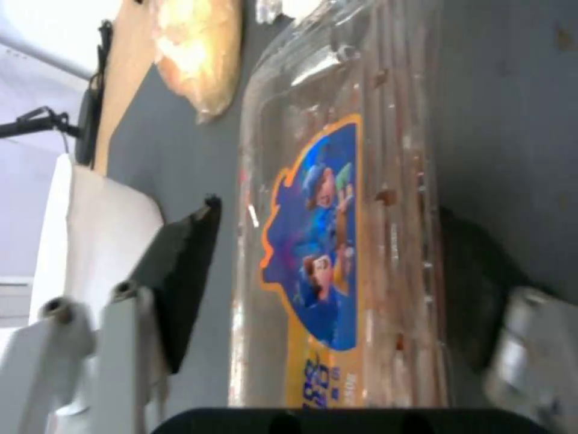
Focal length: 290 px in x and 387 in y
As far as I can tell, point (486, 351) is 8.1 cm from the camera.
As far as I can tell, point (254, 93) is 17.1 cm from the camera.
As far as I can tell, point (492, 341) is 8.0 cm from the camera.
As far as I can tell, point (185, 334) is 9.1 cm from the camera.
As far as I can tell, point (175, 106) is 33.0 cm from the camera.
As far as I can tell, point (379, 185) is 10.6 cm from the camera.
